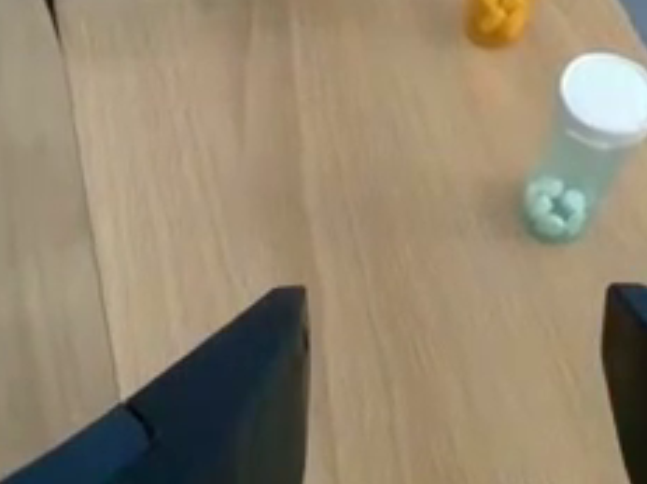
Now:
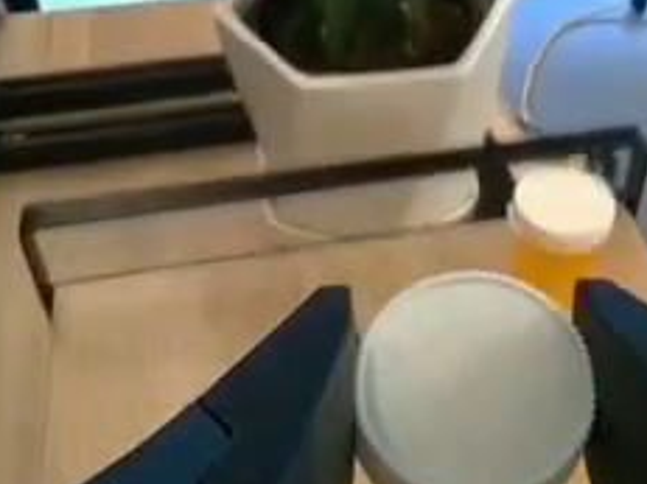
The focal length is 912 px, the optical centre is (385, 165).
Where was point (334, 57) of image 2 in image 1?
out of view
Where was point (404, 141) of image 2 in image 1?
out of view
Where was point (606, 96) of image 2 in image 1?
out of view
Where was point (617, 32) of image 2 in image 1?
out of view
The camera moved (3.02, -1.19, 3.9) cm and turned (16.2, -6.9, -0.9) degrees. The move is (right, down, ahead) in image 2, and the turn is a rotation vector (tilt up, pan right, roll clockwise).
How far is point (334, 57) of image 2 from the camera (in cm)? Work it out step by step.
Match in image 1: out of view, so can't triangulate
Depth: about 42.8 cm
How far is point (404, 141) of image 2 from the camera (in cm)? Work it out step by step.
Match in image 1: out of view, so can't triangulate
Depth: about 42.3 cm
